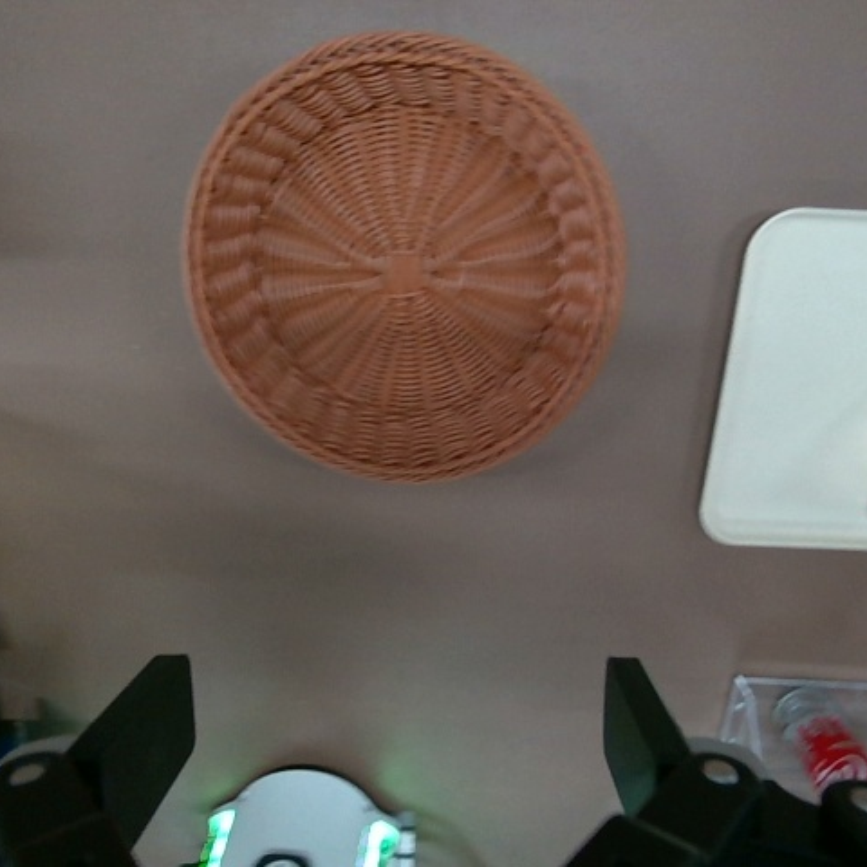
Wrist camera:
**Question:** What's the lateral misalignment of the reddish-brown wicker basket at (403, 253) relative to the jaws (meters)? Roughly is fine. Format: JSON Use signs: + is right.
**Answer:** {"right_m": -0.02}

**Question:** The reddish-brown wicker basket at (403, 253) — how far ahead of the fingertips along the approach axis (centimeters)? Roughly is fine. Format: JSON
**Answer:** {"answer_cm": 36}

